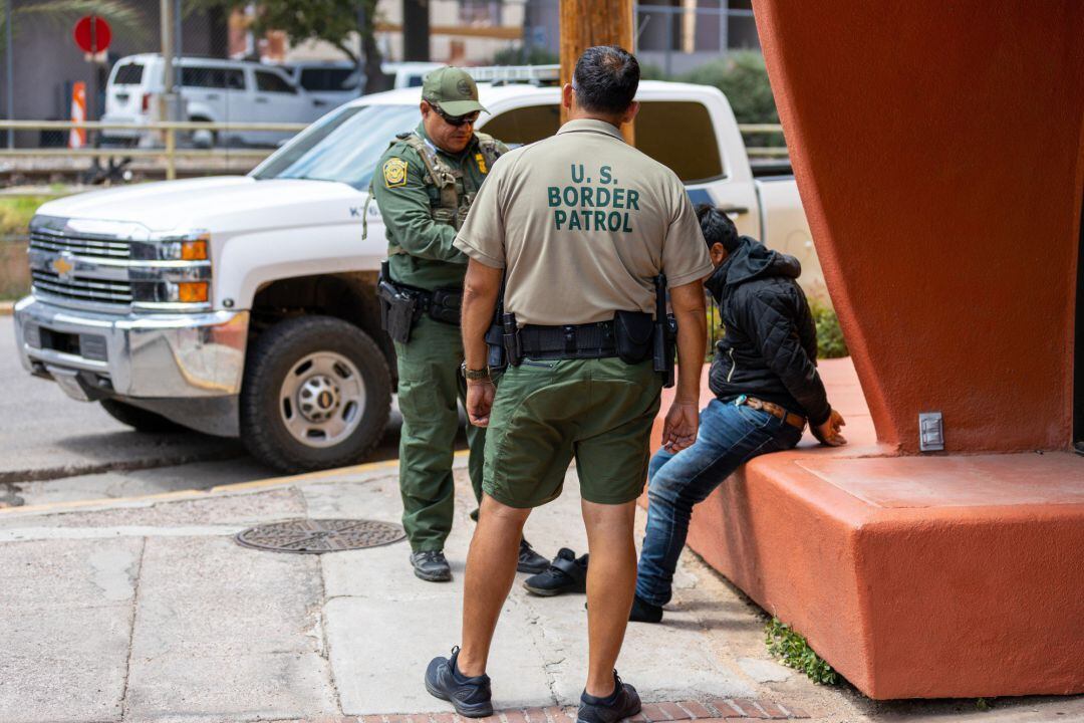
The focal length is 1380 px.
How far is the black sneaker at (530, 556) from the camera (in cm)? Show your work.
Edges: (526, 540), (526, 574)
Actual span across the view ≈ 13.0 cm
Apparent span = 574 − 540 = 34 px
Depth = focal length × actual span ÷ apparent span = 1380 × 13.0 ÷ 34 = 527.6 cm
